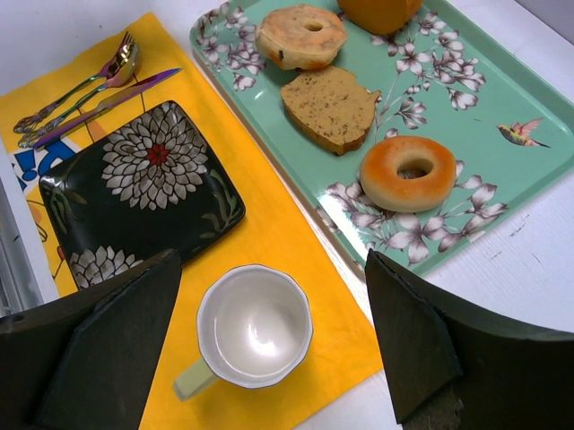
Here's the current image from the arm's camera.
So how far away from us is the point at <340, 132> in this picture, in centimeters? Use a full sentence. The point at <340, 132> sits 39 cm from the camera.
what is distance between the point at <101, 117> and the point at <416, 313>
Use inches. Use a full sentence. Between the point at <101, 117> and the point at <416, 313>, the distance is 19 in.
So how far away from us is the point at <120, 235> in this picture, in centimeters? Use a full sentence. The estimated depth of the point at <120, 235> from the camera is 39 cm.
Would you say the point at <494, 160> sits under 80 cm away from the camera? yes
